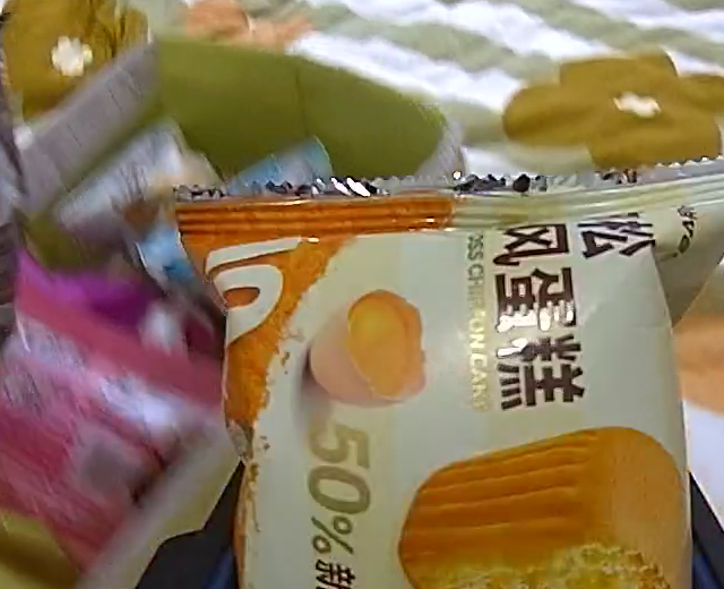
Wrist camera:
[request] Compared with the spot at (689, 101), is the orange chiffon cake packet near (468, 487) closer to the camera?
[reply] yes
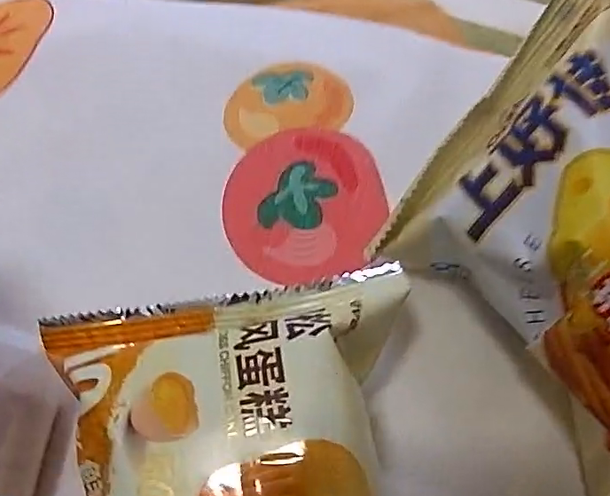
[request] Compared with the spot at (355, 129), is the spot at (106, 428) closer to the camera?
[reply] yes
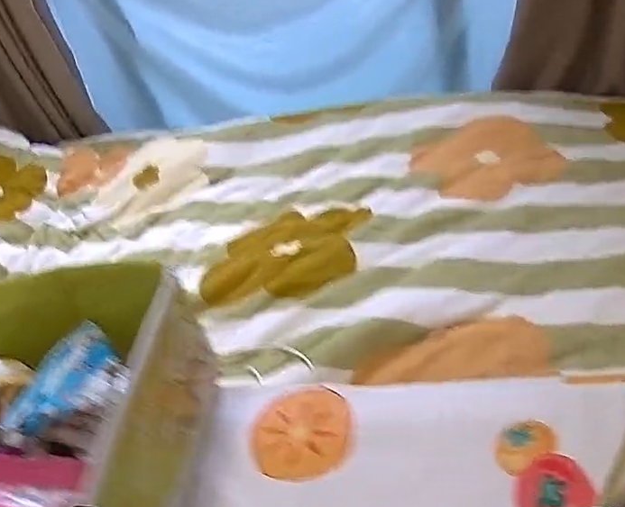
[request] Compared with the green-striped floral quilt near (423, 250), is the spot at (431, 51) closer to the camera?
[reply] no
